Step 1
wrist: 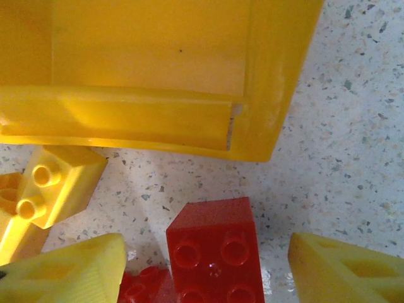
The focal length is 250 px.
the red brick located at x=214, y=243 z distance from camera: 3 inches
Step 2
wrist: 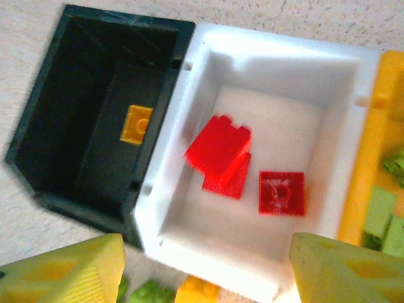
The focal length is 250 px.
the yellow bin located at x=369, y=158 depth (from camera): 5 inches
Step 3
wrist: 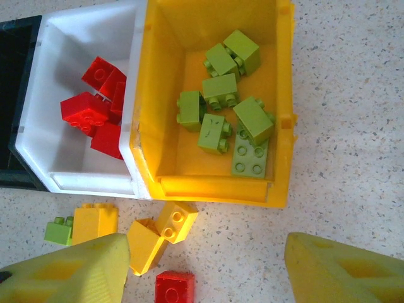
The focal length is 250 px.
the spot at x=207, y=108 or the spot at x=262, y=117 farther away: the spot at x=207, y=108
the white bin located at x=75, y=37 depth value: 11 inches
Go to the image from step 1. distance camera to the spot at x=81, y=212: 5 inches
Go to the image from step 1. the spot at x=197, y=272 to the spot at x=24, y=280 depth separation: 1 inch
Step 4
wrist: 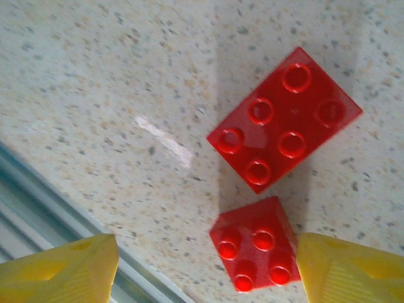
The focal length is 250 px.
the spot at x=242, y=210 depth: 5 inches
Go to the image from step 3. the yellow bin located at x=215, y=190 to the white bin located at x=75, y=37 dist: 9 inches
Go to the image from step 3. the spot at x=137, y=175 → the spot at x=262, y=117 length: 5 inches
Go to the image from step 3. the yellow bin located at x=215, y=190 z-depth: 8 inches
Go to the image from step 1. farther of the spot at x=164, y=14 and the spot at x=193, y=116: the spot at x=164, y=14
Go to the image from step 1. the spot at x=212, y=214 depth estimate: 4 inches
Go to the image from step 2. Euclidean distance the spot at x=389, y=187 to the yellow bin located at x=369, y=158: 3 inches
